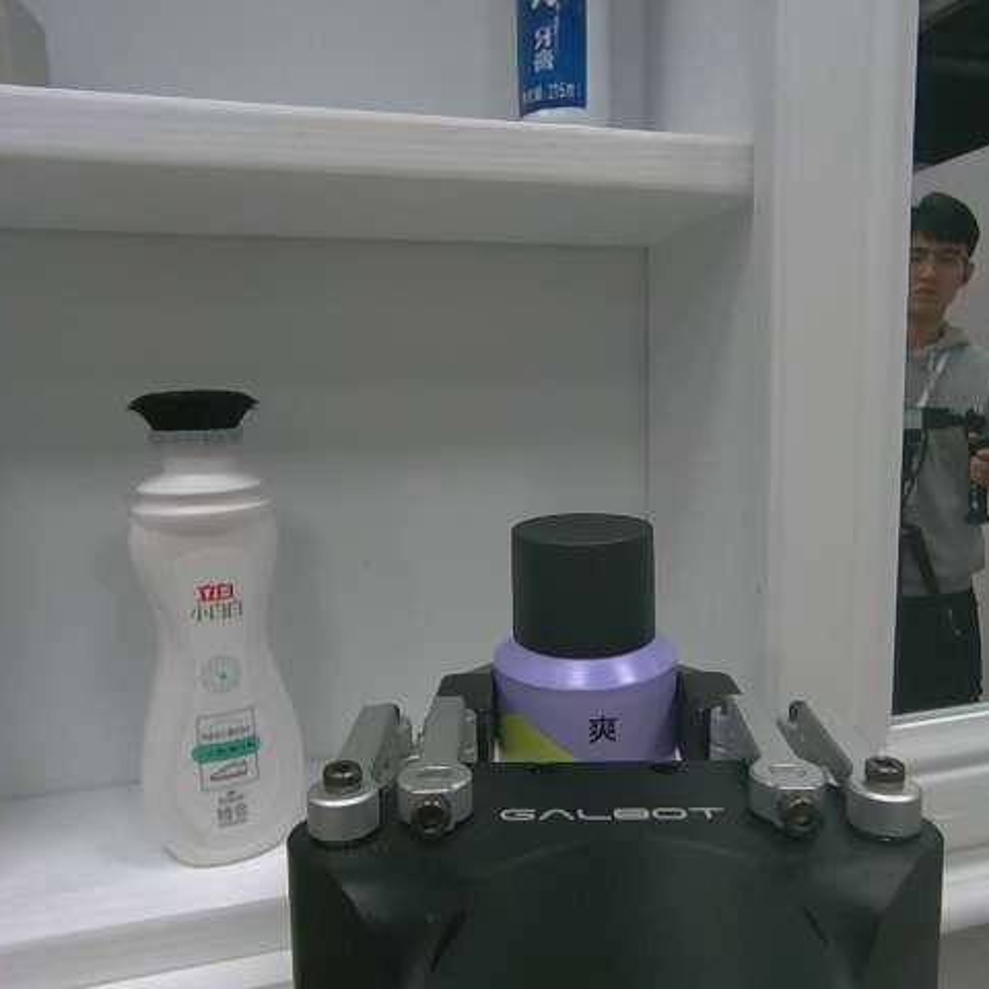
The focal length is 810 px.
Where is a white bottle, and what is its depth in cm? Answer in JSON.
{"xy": [211, 639], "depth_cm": 24.0}
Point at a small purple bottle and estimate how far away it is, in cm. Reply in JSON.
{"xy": [588, 678], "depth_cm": 17.6}
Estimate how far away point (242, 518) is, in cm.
24.6
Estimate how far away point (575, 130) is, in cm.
23.4
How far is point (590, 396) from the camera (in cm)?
33.7
